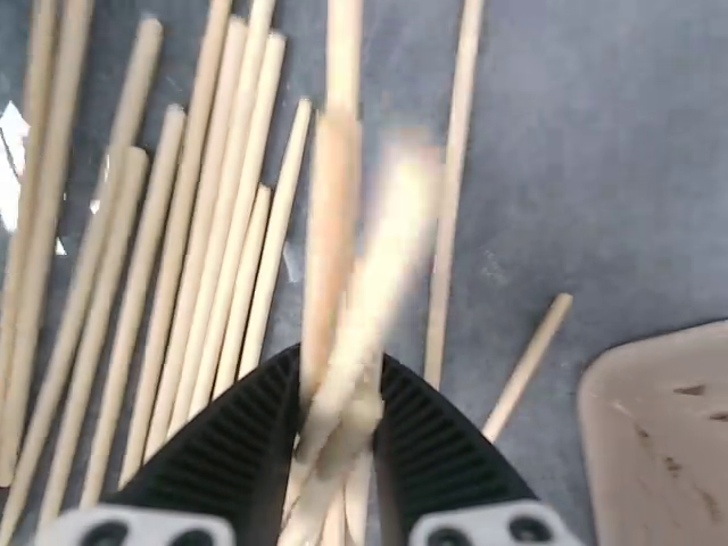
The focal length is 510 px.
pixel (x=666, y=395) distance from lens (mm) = 171
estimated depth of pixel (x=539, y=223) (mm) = 173
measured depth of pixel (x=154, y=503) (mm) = 77
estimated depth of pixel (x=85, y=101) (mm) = 154
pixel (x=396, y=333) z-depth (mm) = 180
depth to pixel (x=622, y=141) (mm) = 167
